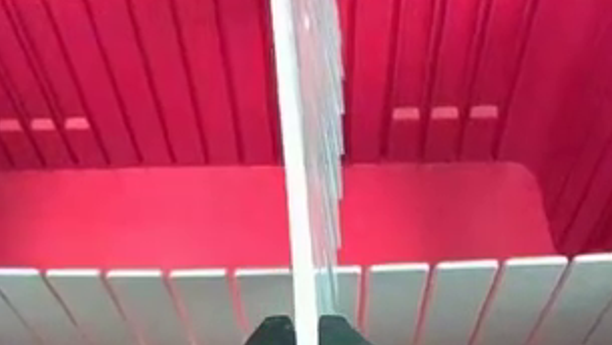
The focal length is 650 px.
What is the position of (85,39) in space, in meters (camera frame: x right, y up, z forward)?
(-0.171, 0.102, 0.501)

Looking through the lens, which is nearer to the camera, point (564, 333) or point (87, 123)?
point (564, 333)

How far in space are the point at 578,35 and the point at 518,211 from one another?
15.0 centimetres

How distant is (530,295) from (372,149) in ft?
0.91

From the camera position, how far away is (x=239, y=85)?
1.760ft

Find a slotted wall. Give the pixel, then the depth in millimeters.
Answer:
[215, 331], 355 millimeters

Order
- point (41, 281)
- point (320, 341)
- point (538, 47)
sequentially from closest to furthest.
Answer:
1. point (320, 341)
2. point (41, 281)
3. point (538, 47)

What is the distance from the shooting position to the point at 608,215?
439 millimetres

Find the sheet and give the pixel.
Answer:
[293,161]

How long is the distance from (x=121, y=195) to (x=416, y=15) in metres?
0.30

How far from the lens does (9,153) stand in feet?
1.94

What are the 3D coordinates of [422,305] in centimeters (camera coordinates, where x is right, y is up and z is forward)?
(5.8, -6.8, 33.4)

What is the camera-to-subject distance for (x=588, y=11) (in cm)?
47.6

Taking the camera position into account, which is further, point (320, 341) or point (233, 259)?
point (233, 259)

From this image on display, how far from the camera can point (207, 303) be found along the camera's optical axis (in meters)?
0.33

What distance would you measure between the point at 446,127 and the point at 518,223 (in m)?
0.10

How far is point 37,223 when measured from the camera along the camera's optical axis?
0.57m

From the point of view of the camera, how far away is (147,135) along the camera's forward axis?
0.58m

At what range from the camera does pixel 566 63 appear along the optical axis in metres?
0.51
